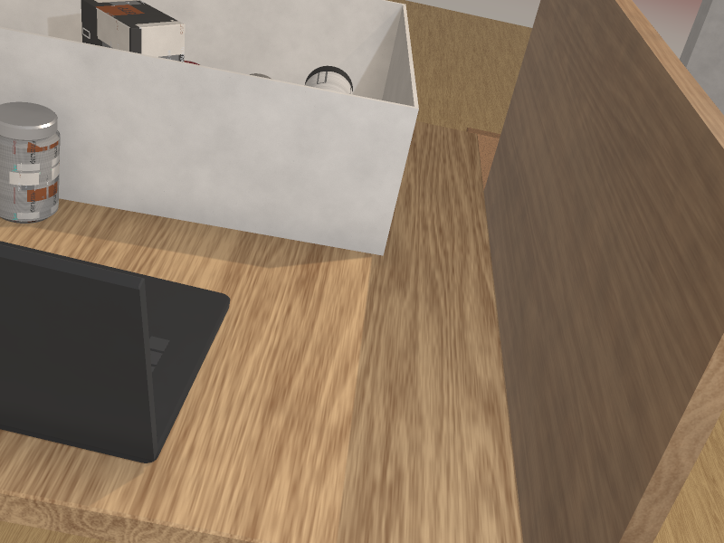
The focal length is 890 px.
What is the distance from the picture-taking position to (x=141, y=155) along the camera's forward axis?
2.954 ft

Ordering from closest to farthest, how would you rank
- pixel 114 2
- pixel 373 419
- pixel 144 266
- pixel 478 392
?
pixel 373 419 < pixel 478 392 < pixel 144 266 < pixel 114 2

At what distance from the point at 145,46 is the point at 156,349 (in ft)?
1.35

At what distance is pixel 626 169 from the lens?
0.70 meters

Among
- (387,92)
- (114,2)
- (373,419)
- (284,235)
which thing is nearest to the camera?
(373,419)

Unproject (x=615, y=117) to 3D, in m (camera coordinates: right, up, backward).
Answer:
(0.217, 0.132, -0.757)

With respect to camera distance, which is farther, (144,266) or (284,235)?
(284,235)

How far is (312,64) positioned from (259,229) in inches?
15.77

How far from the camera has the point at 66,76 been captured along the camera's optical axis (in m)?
0.86

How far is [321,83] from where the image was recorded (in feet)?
3.41

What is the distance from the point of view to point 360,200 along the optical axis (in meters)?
0.92

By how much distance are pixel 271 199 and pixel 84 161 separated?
193mm

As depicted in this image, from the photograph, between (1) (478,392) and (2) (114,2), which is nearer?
(1) (478,392)

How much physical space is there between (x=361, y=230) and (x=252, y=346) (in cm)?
22.1

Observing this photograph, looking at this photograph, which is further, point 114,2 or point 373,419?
point 114,2

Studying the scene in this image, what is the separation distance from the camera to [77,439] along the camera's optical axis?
2.050ft

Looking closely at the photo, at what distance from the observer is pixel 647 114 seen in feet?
2.22

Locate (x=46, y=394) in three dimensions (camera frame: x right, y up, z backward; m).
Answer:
(-0.207, -0.081, -0.582)

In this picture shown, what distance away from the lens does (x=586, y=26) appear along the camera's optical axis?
930 mm

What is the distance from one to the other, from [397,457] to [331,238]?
319 millimetres

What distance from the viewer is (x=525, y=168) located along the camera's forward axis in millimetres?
1098

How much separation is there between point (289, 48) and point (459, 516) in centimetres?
79.0

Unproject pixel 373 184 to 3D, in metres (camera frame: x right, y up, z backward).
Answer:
(0.012, 0.090, -0.914)
